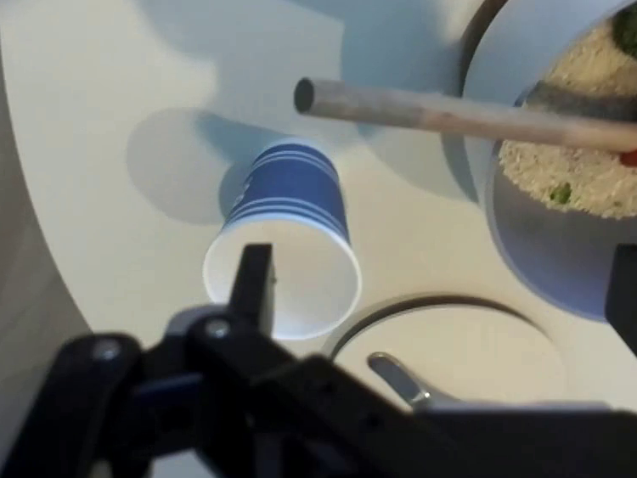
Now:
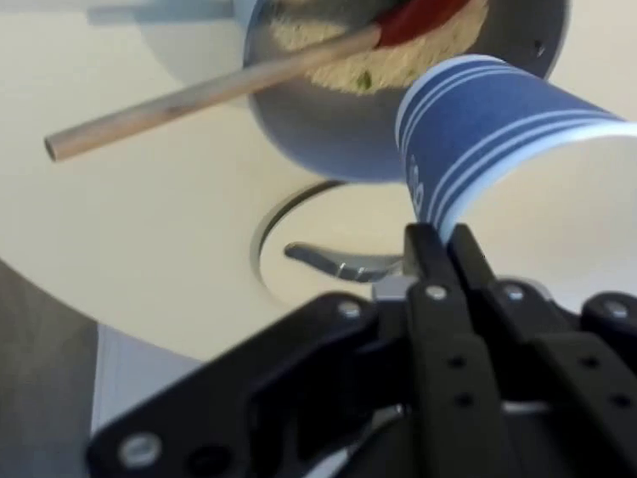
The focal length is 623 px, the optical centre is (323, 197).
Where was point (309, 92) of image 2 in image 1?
[500, 184]
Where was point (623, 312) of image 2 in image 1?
on the gripper
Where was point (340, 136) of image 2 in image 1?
[529, 244]
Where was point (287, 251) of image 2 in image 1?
[371, 359]
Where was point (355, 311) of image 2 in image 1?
on the gripper
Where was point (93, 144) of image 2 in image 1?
[355, 122]
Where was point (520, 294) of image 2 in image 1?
on the gripper
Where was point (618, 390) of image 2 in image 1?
on the gripper
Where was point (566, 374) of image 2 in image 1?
on the gripper
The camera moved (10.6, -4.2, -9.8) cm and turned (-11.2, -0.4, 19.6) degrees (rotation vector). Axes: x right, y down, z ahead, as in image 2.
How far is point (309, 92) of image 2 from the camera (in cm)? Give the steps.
In image 1: (500, 184)
Lens distortion: small
With the camera's turn undone = (500, 184) rotated by (11.2, 0.4, -19.6) degrees = (474, 0)
Parallax in x = 474 - 309 = 165 px
Pixels from centre = 474 - 323 = 151 px
Depth = (focal length * move right - pixels from centre * move ahead) / parallax = (623 * 10.6 - 151 * (-9.8)) / 165 = (6603.8 - (-1479.8)) / 165 = 8083.6 / 165 = 49.0 cm
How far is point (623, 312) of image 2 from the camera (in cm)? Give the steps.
In image 1: it moves with the camera, so can't triangulate
Depth by eye ≈ 11.7 cm
